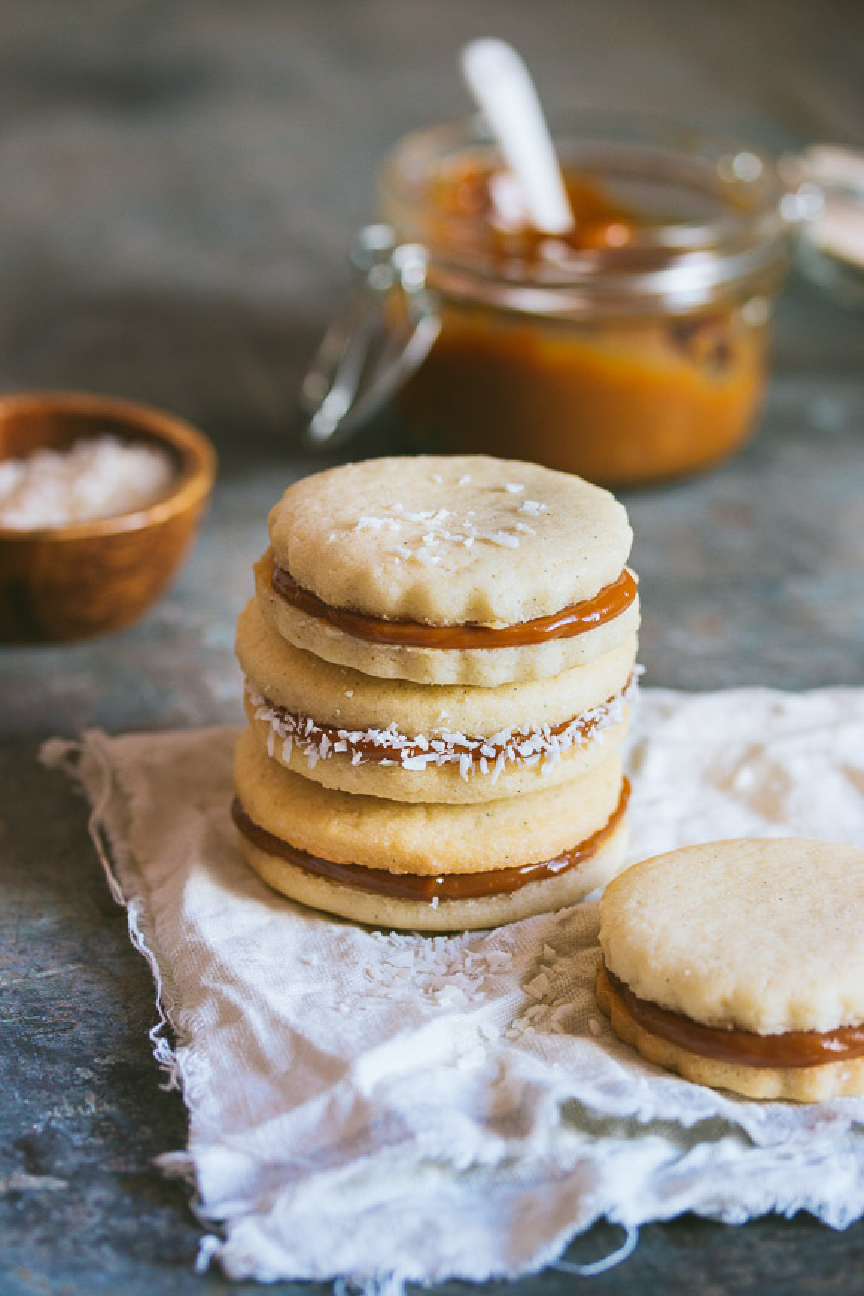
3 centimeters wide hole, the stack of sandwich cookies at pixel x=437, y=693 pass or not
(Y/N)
N.
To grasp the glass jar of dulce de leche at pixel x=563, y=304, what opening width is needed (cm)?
10.9 centimeters.
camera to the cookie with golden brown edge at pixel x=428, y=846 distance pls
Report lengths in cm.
34.4 centimeters.
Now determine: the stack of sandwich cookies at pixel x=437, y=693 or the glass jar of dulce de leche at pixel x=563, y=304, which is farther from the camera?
The glass jar of dulce de leche.
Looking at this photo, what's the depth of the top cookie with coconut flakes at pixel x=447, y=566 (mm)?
331 millimeters.
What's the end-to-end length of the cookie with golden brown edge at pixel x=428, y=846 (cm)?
6.0 centimeters.
